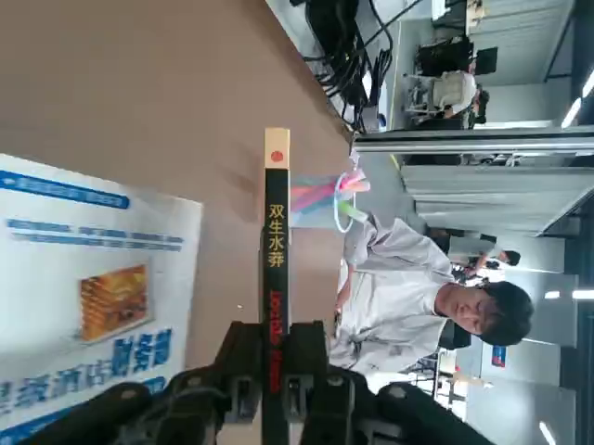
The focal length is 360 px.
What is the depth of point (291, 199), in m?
0.545
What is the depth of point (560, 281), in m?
5.733
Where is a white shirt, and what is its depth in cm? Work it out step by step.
Pixel: (391, 326)
Opposite edges: (382, 371), (405, 224)
Size in the image = sqrt((405 - 382)^2 + (371 - 224)^2) = 149 px
True size ≈ 53.2 cm
Distance = focal length * true size / size in the image = 360 * 53.2 / 149 = 128.5 cm
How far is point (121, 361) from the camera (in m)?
0.263
